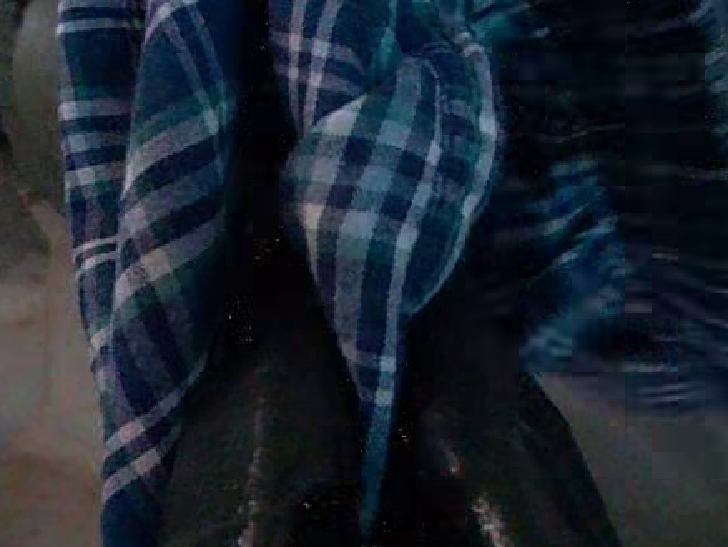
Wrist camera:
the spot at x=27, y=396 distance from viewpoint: 0.810 m.
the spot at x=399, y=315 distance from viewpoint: 0.062 m.
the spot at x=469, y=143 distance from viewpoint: 0.070 m.
